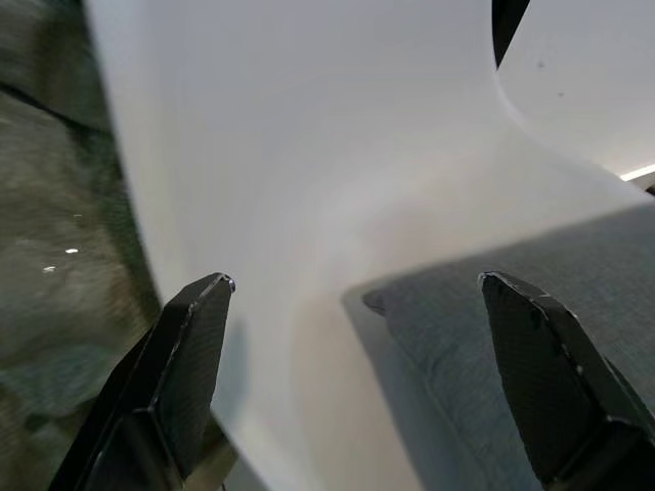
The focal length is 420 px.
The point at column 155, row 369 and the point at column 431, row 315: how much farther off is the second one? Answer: 247 mm
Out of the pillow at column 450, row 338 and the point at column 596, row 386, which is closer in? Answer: the point at column 596, row 386
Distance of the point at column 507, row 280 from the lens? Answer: 103 mm
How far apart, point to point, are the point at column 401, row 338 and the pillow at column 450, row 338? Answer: 37 mm
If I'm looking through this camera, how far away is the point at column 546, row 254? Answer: 297 mm
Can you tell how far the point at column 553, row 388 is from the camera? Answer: 80 mm
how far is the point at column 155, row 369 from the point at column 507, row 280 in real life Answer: 80 mm
